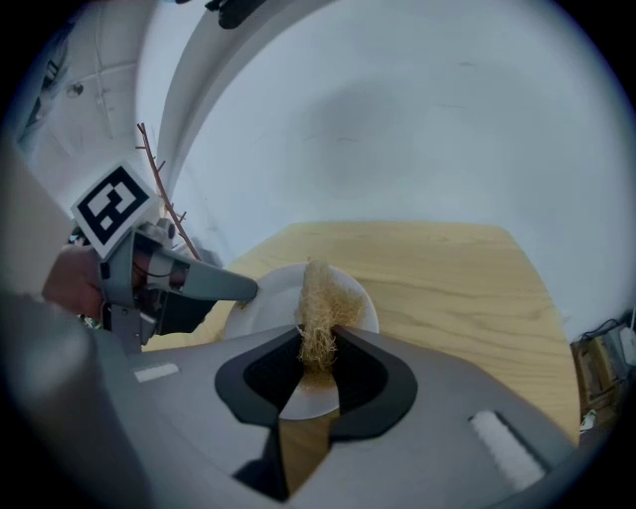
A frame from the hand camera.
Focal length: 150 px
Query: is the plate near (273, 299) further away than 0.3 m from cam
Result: no
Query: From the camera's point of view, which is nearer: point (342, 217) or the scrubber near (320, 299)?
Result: scrubber near (320, 299)
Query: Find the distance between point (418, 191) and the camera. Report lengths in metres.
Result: 0.263
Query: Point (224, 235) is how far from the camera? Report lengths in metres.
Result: 0.907
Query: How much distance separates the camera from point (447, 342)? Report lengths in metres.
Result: 0.094
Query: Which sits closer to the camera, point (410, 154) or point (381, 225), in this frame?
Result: point (410, 154)
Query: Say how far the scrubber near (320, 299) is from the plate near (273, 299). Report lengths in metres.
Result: 0.077
